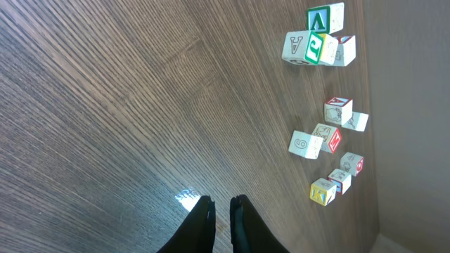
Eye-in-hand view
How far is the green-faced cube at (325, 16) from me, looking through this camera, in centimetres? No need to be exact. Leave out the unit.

25

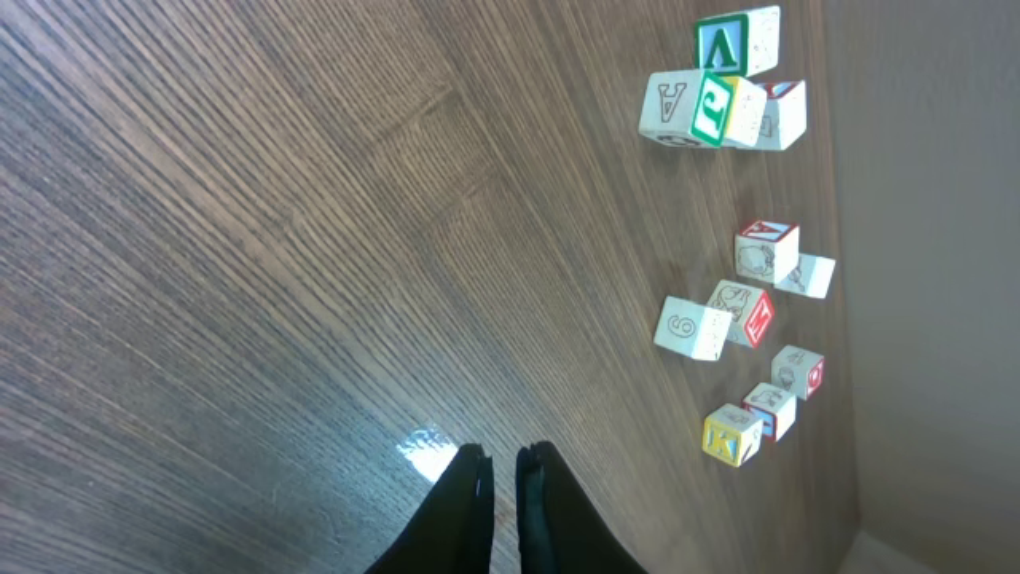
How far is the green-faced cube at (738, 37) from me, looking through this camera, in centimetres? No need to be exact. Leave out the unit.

25

